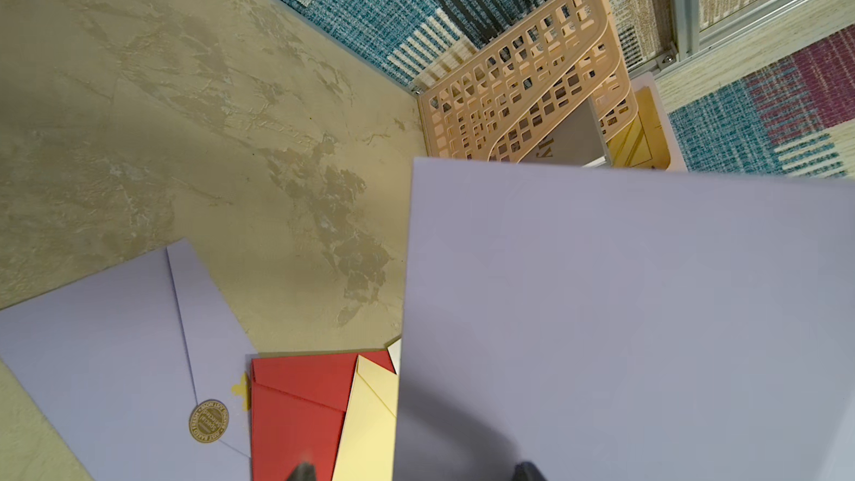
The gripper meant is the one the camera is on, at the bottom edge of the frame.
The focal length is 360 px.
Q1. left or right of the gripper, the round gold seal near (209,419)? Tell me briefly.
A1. Should be left.

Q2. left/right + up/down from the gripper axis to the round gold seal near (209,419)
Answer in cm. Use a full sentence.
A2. The gripper should go 13.7 cm to the left and 10.1 cm down.

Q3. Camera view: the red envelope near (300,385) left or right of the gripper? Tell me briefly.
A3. Hmm, left.

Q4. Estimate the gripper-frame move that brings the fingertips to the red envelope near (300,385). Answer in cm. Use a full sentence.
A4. Move the gripper 9.5 cm to the left, 12.0 cm down and 16.1 cm forward.

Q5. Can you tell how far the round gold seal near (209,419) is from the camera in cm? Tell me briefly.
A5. 24.0 cm.

